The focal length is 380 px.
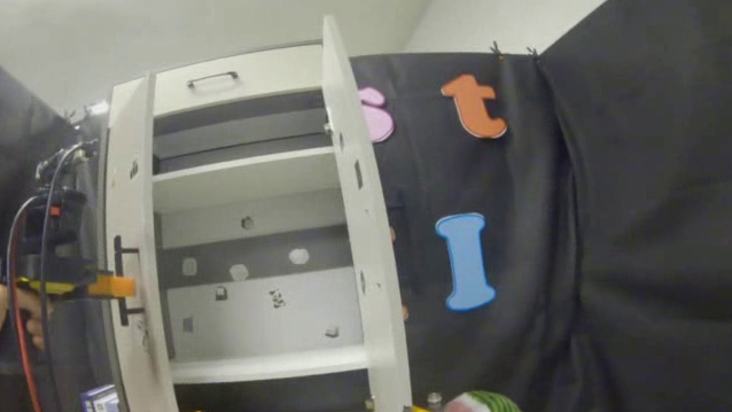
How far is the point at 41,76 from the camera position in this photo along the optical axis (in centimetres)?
133.8

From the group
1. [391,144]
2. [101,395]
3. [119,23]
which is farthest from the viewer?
[119,23]

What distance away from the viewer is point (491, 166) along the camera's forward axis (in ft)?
3.056

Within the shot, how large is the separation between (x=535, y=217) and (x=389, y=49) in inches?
69.87

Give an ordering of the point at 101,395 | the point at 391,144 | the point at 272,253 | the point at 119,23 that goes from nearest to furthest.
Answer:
the point at 101,395 → the point at 272,253 → the point at 391,144 → the point at 119,23

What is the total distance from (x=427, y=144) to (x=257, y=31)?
4.557 feet

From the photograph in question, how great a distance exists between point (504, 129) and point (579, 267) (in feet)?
1.488

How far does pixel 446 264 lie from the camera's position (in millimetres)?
876

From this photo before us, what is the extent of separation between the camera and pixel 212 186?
0.651m

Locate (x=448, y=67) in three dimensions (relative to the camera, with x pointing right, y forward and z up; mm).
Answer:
(262, 1039, 484)

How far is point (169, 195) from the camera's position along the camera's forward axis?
65.0cm

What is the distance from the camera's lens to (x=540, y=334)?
0.819m

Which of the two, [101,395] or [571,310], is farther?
[571,310]

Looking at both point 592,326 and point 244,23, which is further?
point 244,23

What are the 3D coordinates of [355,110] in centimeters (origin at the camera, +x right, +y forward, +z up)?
(-0.8, 37.0, 11.2)

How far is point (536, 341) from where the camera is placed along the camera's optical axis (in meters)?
0.817

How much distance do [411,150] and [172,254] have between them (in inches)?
26.17

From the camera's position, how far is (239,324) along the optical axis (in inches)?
28.23

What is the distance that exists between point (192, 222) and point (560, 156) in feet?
3.182

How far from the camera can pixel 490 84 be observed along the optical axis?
100.4cm

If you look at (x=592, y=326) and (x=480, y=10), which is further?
(x=480, y=10)

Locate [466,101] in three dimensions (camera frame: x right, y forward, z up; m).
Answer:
(0.289, 0.980, 0.337)

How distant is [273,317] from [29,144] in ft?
2.514
